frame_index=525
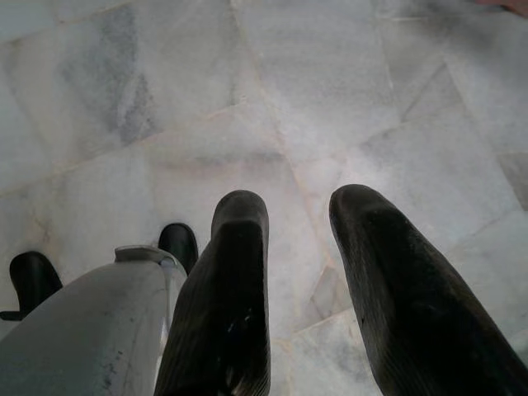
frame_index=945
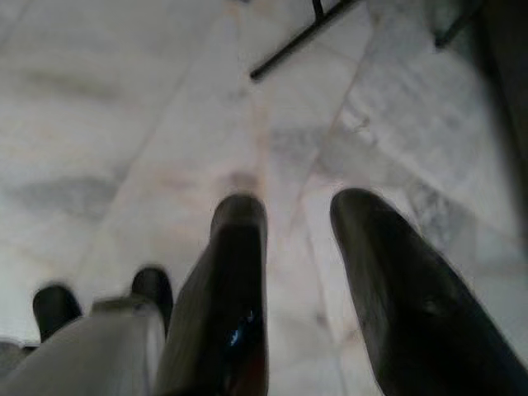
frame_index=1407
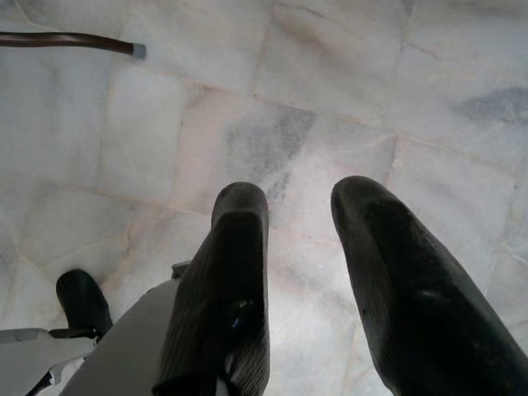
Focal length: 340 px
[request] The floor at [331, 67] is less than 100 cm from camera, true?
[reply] yes
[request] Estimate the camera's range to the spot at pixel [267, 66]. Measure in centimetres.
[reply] 65.0
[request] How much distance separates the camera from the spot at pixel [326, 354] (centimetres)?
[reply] 65.2
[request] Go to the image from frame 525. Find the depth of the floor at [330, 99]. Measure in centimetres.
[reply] 65.9
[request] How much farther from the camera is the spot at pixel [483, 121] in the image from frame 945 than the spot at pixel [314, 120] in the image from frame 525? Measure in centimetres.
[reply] 10.7
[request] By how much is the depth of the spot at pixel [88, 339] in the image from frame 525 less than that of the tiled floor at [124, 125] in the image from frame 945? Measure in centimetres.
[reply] 47.8
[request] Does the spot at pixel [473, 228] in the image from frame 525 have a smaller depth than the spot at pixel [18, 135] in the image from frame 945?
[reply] no
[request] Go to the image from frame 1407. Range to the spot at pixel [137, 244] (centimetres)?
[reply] 63.4
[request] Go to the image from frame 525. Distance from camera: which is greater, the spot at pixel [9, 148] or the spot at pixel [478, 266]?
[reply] spot at pixel [478, 266]
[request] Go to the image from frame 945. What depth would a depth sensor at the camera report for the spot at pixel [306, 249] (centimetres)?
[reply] 65.0
